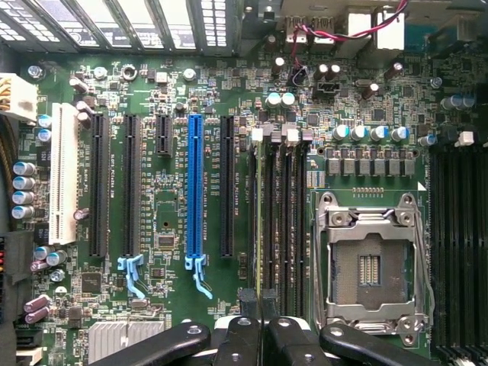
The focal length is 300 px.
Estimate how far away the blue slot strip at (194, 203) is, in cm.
19.0
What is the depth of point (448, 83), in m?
0.21
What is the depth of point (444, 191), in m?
0.21
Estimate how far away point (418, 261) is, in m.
0.20
